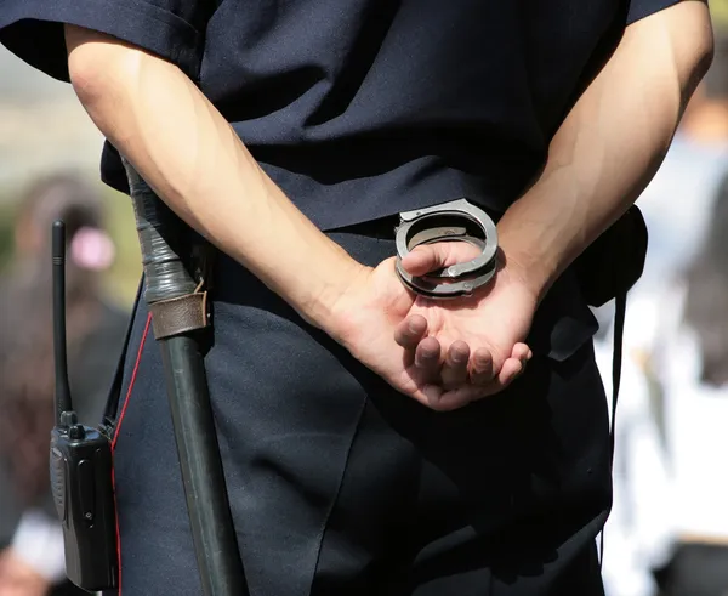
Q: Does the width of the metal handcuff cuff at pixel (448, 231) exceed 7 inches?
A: No.
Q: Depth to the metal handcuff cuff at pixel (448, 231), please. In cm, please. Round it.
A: About 144 centimeters.
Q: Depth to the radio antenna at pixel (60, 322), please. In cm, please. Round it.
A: About 158 centimeters.
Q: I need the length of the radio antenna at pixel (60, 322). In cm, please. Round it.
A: About 15 centimeters.
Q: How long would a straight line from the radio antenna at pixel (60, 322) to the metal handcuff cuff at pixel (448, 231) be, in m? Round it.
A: About 0.33 meters.
